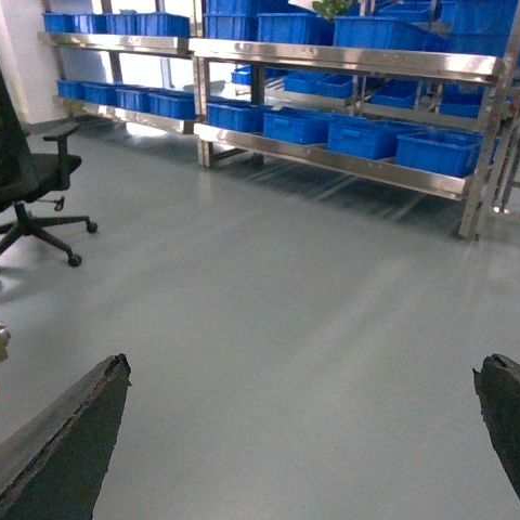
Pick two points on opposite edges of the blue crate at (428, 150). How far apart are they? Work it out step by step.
Actual span ≈ 41.3 cm
Opposite edges: (398, 147), (478, 156)
Span in pixels = √((478 - 398)² + (156 - 147)²) = 81 px
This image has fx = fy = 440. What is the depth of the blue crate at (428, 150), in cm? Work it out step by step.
Depth = focal length × actual span / span in pixels = 440 × 41.3 / 81 = 224.3 cm
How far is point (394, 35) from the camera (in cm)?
214.5
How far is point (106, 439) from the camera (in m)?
0.09
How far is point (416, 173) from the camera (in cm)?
225.8
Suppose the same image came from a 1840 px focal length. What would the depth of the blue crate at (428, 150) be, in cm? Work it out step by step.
Depth = focal length × actual span / span in pixels = 1840 × 41.3 / 81 = 938.2 cm
